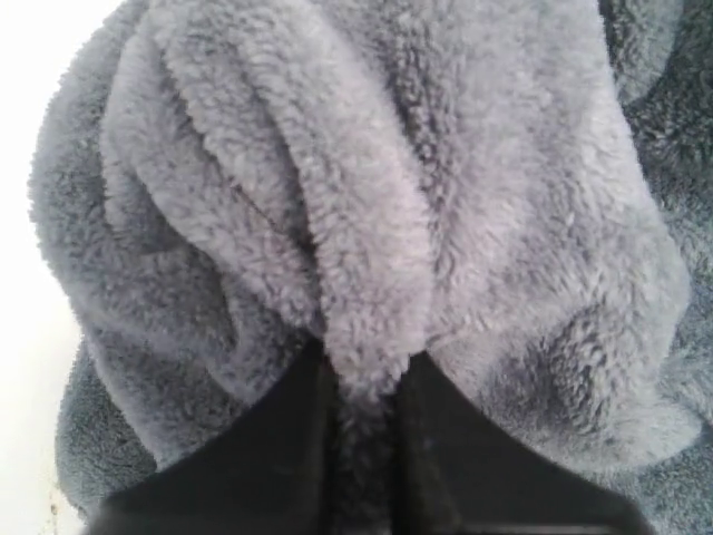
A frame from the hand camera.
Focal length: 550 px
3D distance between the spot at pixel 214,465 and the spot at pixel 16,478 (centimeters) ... 21.9
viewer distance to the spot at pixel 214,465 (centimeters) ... 6.5
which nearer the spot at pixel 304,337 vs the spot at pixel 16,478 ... spot at pixel 304,337
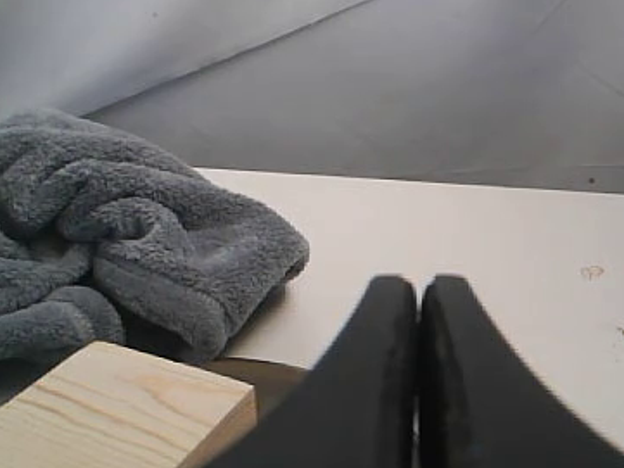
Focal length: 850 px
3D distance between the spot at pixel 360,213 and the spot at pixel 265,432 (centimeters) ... 56.7
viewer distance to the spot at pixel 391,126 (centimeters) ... 88.6
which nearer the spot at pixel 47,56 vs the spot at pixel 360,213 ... spot at pixel 360,213
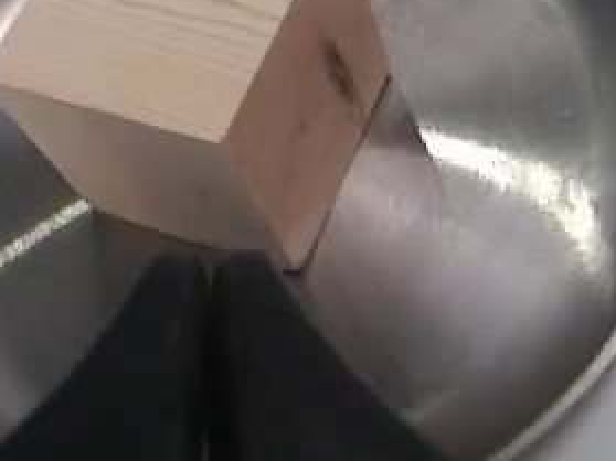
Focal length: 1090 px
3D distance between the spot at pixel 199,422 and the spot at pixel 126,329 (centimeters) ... 1.1
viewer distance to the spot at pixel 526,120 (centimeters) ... 34.0
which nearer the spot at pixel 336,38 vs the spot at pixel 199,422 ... spot at pixel 199,422
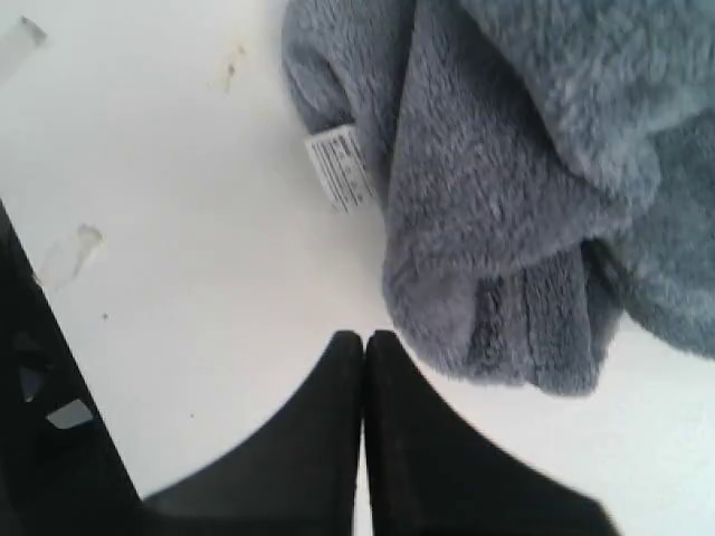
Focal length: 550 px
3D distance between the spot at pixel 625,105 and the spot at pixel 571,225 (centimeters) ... 3.6
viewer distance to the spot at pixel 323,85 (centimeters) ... 19.4
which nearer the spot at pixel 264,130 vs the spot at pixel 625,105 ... spot at pixel 625,105
